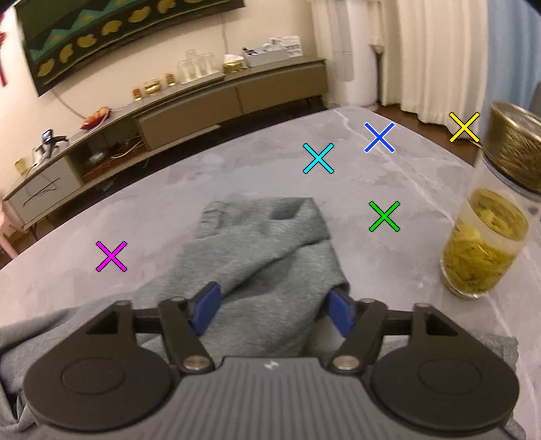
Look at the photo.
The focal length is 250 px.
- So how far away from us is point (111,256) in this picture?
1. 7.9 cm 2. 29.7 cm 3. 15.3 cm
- 2
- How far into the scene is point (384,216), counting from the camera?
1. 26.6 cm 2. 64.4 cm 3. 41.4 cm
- 1
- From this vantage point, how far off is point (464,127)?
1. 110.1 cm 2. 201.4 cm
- 1
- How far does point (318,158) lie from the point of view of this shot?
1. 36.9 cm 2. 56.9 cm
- 1
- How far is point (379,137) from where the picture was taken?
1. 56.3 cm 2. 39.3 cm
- 2
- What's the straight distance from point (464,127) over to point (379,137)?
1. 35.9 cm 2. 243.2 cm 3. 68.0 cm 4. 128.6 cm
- 4
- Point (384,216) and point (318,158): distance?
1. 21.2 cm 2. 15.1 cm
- 2
